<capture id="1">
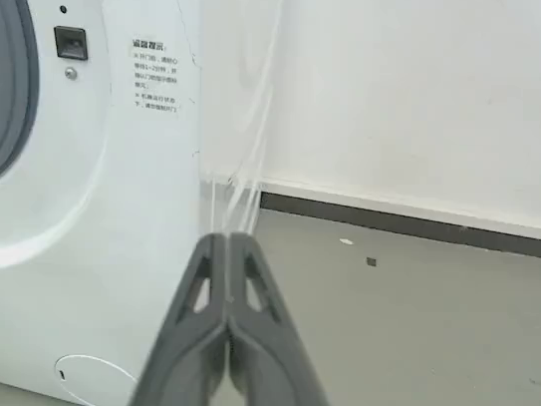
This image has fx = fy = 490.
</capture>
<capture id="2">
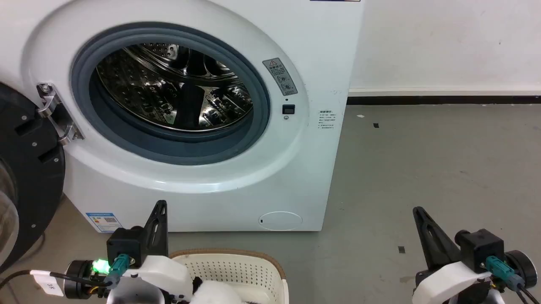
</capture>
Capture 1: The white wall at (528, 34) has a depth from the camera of 763 mm.
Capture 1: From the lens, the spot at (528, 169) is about 876 mm away.
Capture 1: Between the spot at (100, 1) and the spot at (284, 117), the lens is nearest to the spot at (100, 1).
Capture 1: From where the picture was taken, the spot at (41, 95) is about 363 mm away.
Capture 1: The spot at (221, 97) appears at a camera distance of 391 mm.
